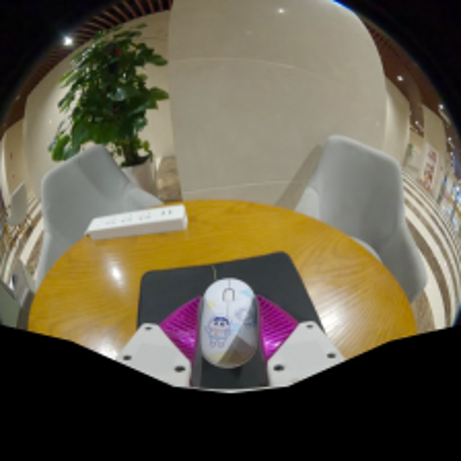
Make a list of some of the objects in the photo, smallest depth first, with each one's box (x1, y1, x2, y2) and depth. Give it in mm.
1. black mouse pad: [138, 253, 325, 331], 265 mm
2. white power strip: [86, 206, 187, 241], 332 mm

